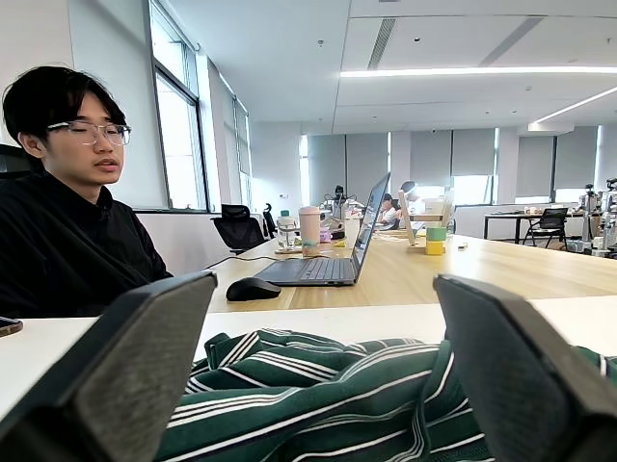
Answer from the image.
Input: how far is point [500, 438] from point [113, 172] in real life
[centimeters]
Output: 85.5 cm
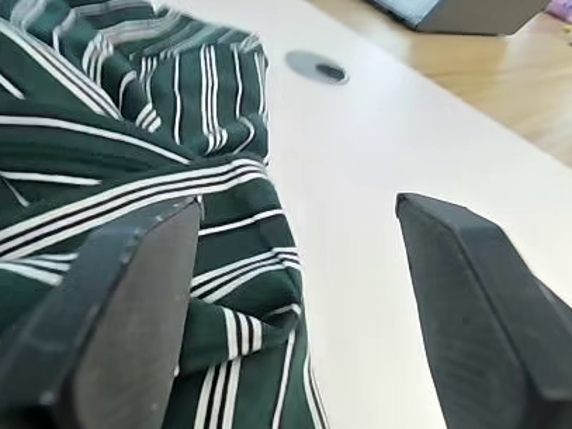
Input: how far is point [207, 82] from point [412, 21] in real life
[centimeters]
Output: 43.3 cm
